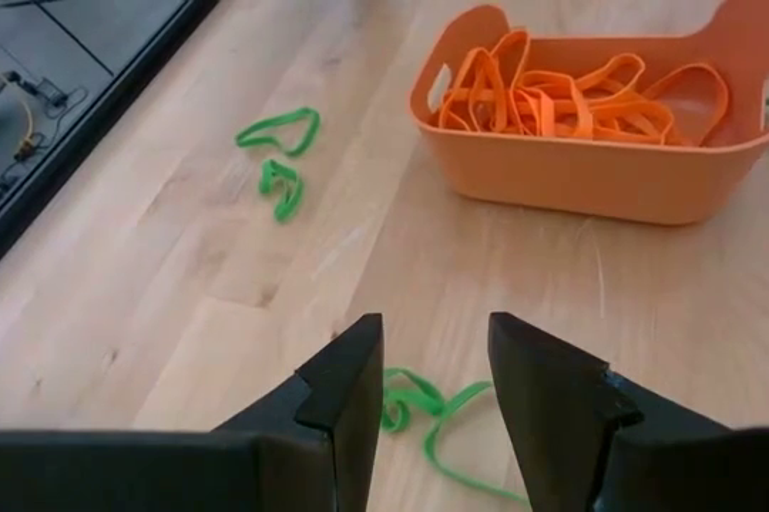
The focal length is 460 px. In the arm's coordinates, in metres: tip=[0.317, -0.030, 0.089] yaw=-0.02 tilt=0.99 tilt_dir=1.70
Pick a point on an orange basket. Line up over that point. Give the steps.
Orange basket: at (635, 182)
Going straight down, the gripper lands at: (471, 445)
Error right in the picture: about 0.080 m
Error up in the picture: about 0.088 m
Picture right, in the arm's axes = (cos(yaw), sin(yaw)) = (cos(-0.02), sin(-0.02)) = (1.000, -0.020)
Picture up, in the arm's axes = (-sin(yaw), cos(yaw)) = (0.020, 1.000)
Move = error right * picture right + error up * picture up = 0.080 * (1.000, -0.020) + 0.088 * (0.020, 1.000) = (0.082, 0.086) m
Target = tip + move = (0.317, -0.030) + (0.082, 0.086) = (0.399, 0.056) m
Distance to move = sqrt(0.082^2 + 0.086^2) = 0.119 m
Lined up already (within 0.02 m)? 0.119 >= 0.02, so no
